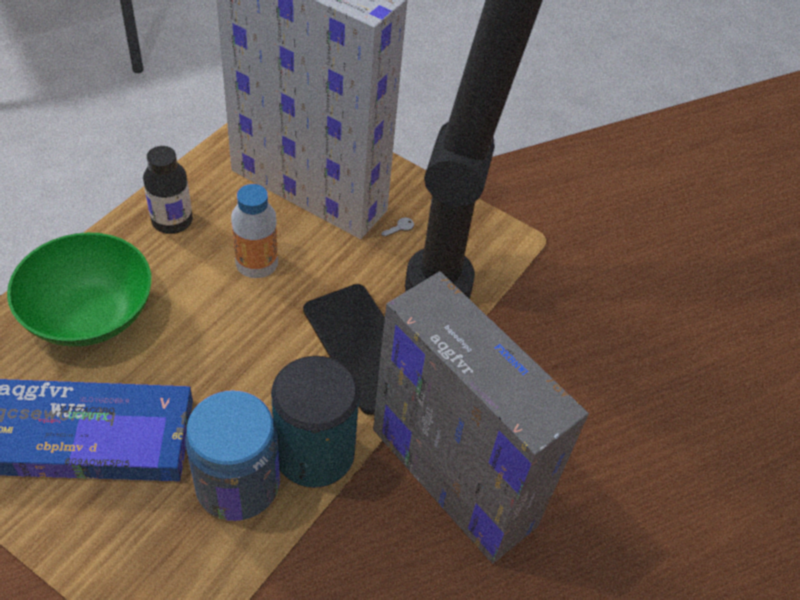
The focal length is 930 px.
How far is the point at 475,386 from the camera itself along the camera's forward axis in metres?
0.690

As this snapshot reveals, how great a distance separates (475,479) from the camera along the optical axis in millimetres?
757

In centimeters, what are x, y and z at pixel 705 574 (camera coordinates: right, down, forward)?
(27.0, 24.2, 82.5)

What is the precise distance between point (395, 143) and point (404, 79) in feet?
0.805

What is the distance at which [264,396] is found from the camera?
90.0 cm

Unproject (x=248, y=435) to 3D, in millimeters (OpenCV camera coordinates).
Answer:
(-122, 109, 754)

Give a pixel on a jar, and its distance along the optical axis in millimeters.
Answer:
(233, 455), 742 millimeters

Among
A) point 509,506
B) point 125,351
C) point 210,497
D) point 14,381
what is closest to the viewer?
point 509,506

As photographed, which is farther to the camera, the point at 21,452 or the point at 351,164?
the point at 351,164

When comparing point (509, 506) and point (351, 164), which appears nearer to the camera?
point (509, 506)

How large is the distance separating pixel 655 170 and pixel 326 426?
594 mm

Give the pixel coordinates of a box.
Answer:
[472,415]

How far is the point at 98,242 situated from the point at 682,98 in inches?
74.60

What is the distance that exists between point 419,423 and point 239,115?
0.416 m

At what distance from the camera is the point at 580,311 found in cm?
99.8

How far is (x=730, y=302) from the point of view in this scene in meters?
1.022

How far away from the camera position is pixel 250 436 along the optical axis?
0.754 metres

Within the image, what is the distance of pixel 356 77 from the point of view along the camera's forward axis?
2.850ft

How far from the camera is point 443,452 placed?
0.782 metres
